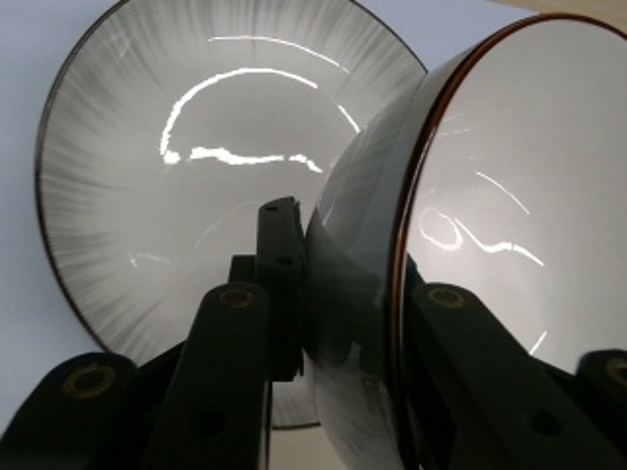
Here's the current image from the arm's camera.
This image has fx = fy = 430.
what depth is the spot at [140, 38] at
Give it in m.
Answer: 0.155 m
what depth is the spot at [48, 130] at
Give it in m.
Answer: 0.128 m
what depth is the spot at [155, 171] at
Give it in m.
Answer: 0.166 m
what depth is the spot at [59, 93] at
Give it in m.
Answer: 0.132 m
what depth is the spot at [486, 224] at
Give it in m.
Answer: 0.161 m
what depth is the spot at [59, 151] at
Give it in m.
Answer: 0.134 m
